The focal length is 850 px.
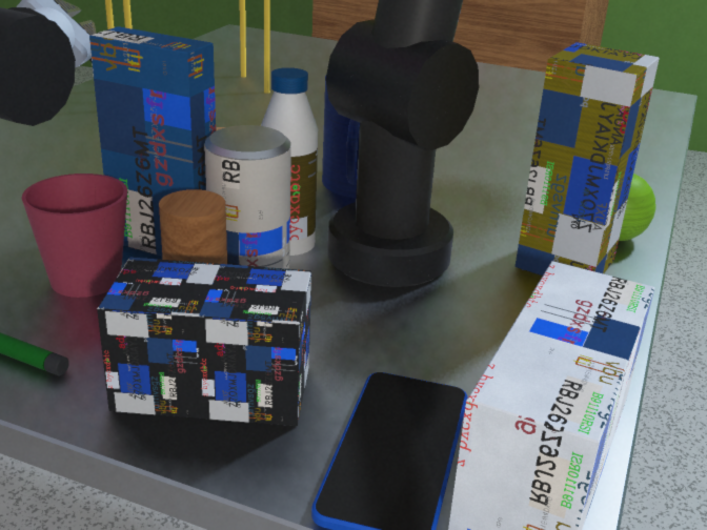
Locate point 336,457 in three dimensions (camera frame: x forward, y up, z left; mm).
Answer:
(508, -116, 10)

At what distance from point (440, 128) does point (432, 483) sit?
0.285 metres

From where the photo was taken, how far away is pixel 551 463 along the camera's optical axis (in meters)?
0.421

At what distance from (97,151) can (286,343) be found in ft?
1.686

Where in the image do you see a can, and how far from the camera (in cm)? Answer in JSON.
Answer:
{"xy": [253, 192], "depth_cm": 63.9}

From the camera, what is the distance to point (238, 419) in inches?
21.41

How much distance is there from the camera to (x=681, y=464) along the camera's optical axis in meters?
1.753

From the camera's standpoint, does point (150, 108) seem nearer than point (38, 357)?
No

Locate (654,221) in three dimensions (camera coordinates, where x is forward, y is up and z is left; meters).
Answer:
(0.843, 0.043, -0.300)

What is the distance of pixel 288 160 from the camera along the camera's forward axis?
652 mm

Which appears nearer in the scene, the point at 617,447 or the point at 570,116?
the point at 617,447

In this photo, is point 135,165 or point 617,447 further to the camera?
point 135,165

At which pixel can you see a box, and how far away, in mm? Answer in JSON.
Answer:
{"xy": [549, 404], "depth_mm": 427}

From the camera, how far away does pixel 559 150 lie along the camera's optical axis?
2.233ft

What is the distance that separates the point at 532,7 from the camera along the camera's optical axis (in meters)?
2.105

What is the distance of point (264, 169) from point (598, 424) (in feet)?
1.060

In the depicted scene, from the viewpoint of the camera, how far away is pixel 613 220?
710 millimetres

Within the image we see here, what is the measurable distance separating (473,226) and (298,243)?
18.0 centimetres

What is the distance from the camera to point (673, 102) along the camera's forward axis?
1193mm
